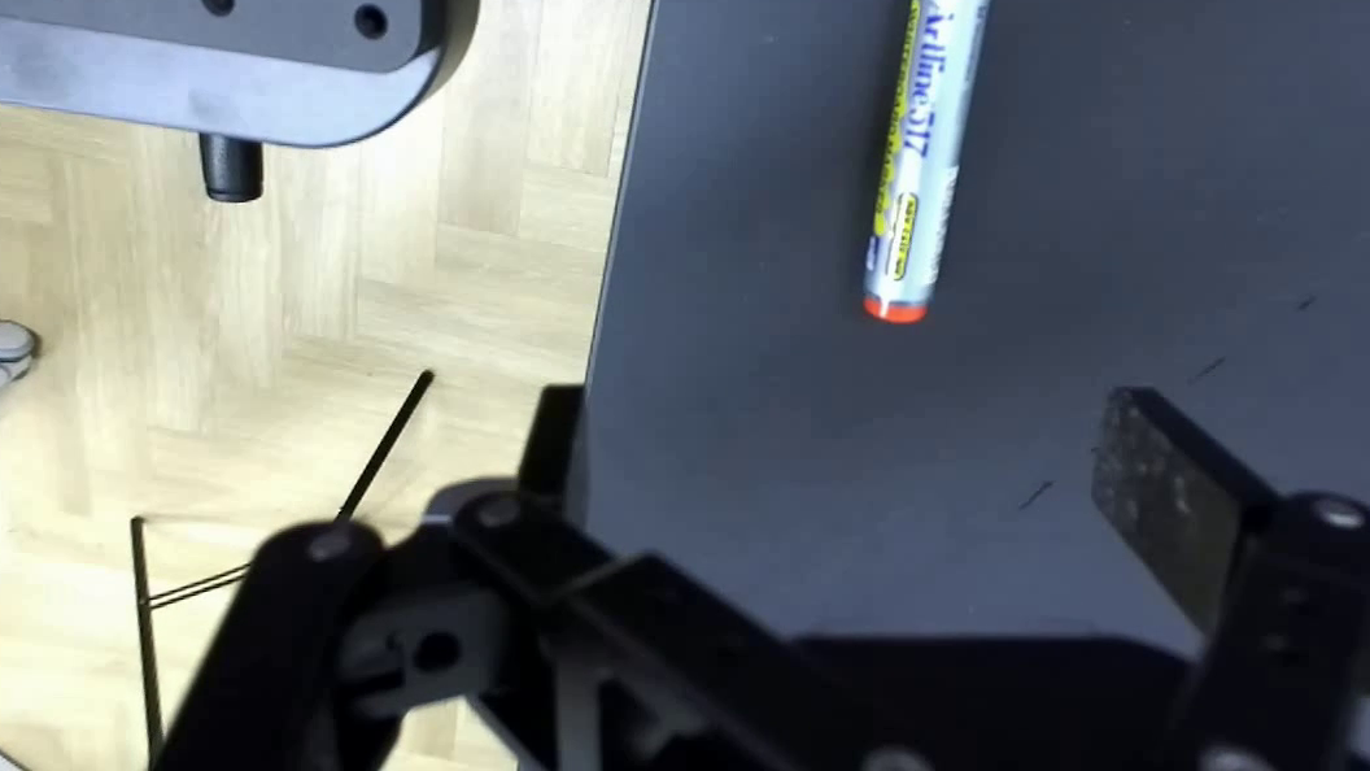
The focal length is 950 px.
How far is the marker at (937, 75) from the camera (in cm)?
22.7
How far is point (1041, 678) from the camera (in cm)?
9.0
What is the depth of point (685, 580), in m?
0.095
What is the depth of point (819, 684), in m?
0.078
